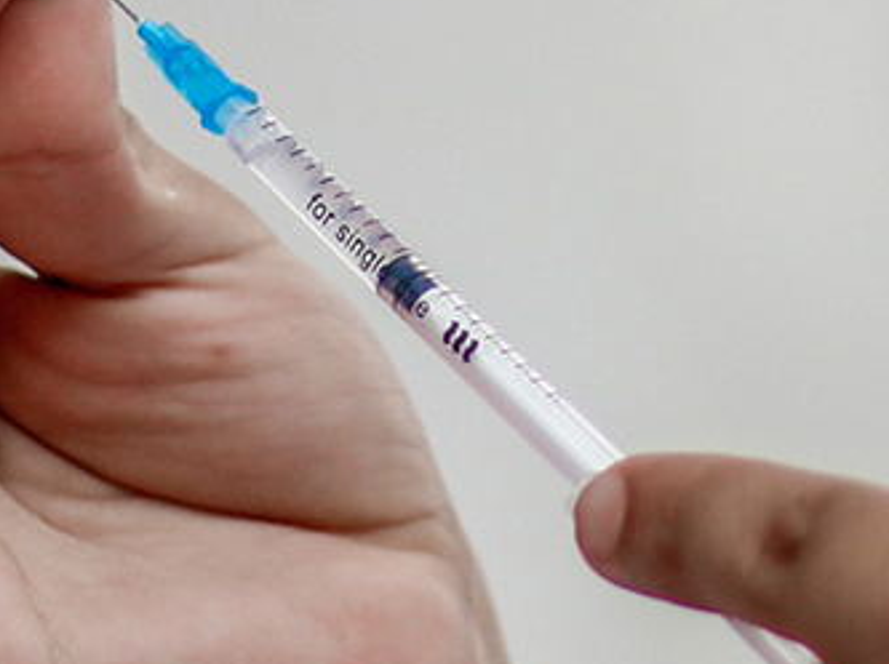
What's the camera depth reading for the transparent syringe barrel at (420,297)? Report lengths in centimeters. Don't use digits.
twenty-five centimetres
